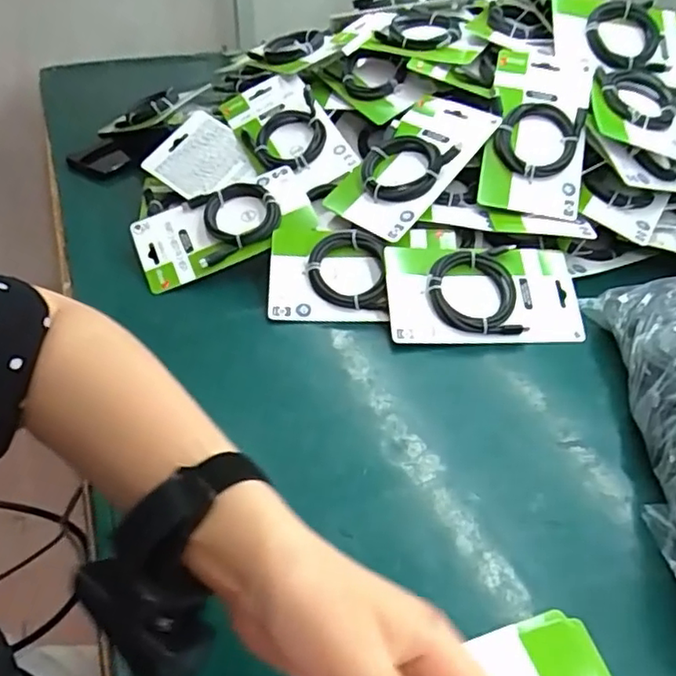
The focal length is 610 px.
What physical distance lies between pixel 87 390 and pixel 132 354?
0.031m

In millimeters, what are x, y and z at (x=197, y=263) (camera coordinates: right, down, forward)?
(-137, -73, 592)

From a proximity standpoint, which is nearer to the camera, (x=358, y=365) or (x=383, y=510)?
(x=383, y=510)

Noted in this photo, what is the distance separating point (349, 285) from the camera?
0.571m

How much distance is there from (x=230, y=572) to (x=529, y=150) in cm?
52.6

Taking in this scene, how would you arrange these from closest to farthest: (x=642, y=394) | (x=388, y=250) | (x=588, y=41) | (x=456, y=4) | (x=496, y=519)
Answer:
(x=496, y=519)
(x=642, y=394)
(x=388, y=250)
(x=588, y=41)
(x=456, y=4)

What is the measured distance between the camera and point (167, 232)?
2.039 ft

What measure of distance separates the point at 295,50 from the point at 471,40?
0.677 ft

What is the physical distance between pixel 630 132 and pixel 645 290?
0.187 meters

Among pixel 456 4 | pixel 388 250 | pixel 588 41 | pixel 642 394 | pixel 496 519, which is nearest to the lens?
pixel 496 519

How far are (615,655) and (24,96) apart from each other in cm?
130.1

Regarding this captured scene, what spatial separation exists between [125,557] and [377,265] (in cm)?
36.7

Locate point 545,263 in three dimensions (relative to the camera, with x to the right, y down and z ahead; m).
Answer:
(0.201, -0.072, 0.590)

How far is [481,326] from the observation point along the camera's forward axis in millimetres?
549

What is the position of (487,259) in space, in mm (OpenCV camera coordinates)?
(140, -74, 573)

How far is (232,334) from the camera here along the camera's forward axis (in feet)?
1.809

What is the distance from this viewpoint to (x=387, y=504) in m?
0.416

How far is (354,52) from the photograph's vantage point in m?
0.734

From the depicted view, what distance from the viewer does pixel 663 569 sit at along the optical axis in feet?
1.271

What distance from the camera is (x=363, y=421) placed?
0.454m

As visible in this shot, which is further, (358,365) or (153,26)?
(153,26)

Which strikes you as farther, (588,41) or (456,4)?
(456,4)

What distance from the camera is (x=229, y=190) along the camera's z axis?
0.637 metres
